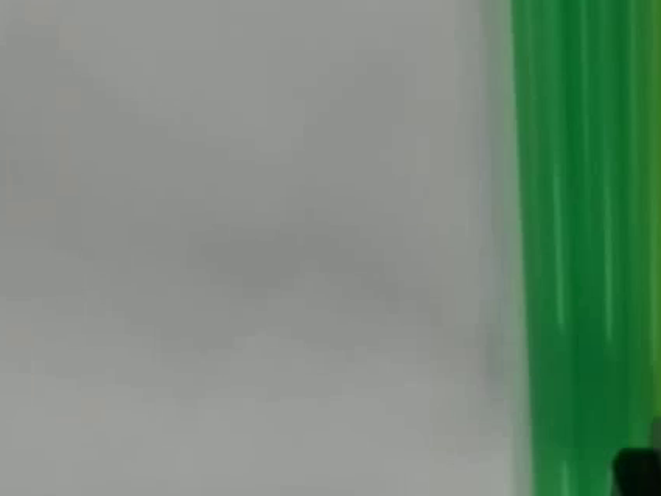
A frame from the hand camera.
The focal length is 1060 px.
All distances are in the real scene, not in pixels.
- Checking: how far is pixel x=17, y=120 from pixel x=486, y=62?
- About 69 millimeters apart.
- Range to pixel x=17, y=120?
- Its depth is about 167 millimeters.
- How far away from the viewer does pixel x=486, y=62 sit?
- I'd estimate 163 millimeters.
- How far are pixel x=587, y=241 and pixel x=500, y=397 from each other?
- 30 millimeters
- distance camera pixel x=500, y=397
- I'd estimate 175 millimeters.
- Let me know the depth of pixel x=647, y=59.
- Depth: 159 millimeters.
